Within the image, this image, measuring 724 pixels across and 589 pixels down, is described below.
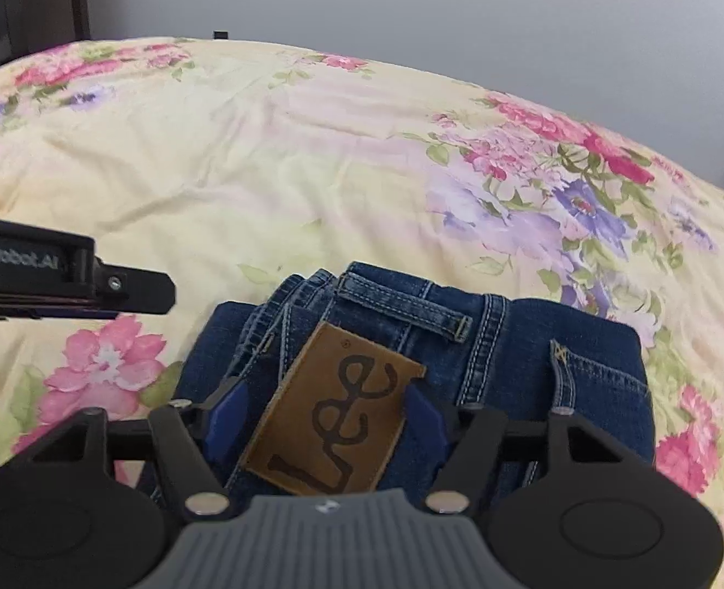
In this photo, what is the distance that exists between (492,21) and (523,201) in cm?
138.8

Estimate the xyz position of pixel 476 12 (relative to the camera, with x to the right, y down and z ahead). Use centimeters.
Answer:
(47.5, -109.6, 128.1)

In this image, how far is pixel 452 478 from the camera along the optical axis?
0.066 meters

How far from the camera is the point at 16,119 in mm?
371

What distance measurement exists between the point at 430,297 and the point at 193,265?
17.9 centimetres

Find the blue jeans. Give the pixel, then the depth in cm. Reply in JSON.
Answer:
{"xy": [524, 358], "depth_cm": 18.0}

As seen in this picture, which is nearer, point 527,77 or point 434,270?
point 434,270

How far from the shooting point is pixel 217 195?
12.84 inches

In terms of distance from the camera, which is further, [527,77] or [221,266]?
[527,77]

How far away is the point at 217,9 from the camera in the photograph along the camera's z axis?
4.960 feet

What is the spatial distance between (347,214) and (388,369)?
0.618 feet

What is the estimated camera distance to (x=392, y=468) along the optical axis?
6.03 inches

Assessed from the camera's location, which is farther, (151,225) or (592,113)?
(592,113)

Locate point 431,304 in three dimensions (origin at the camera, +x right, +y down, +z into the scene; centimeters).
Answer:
(3.1, 0.5, 18.2)

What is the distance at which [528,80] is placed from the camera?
1413mm

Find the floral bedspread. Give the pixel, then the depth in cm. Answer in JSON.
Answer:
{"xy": [278, 166], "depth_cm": 36.1}

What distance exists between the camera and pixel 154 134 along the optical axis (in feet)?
1.238

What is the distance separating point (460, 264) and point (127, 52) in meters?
0.720

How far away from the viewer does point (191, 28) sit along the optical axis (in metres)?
1.610
